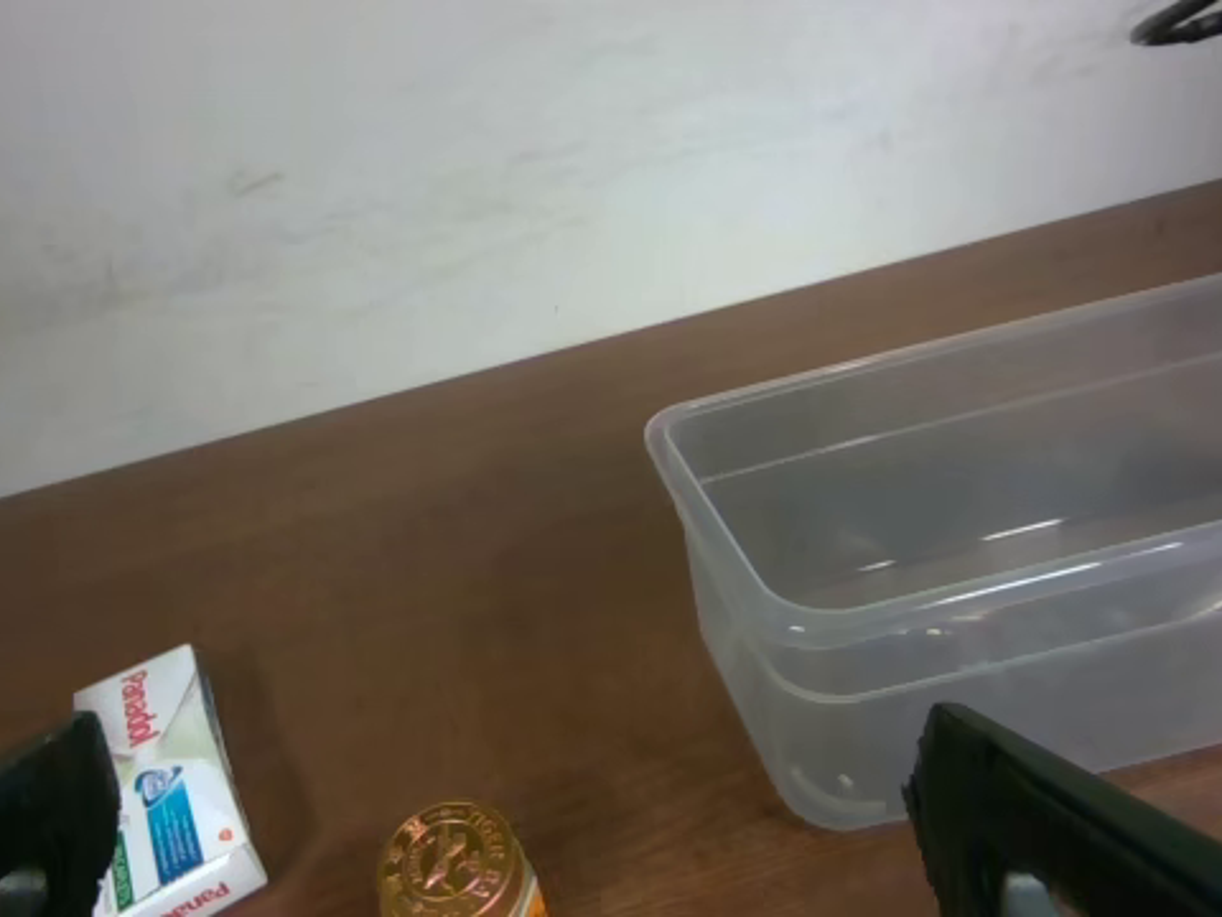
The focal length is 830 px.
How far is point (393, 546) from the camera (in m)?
0.452
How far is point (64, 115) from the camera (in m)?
0.511
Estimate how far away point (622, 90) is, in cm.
56.4
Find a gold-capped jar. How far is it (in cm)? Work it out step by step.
Position in the image: (456, 862)
Edge pixels: (383, 859), (528, 859)
Apparent size = 528 - 383 = 145 px
Real size ≈ 4.0 cm
Distance from the camera = focal length · real size / apparent size = 830 · 4.0 / 145 = 22.9 cm
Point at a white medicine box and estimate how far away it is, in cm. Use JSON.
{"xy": [169, 790], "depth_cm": 28.9}
